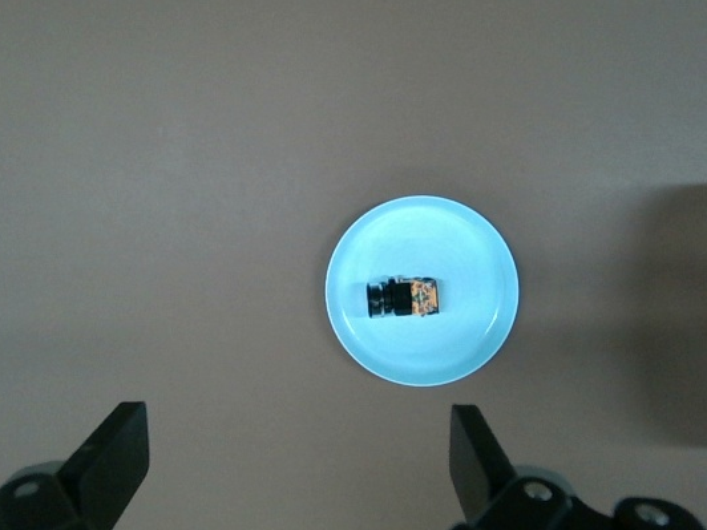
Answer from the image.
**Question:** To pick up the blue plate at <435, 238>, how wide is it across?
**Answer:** 186 millimeters

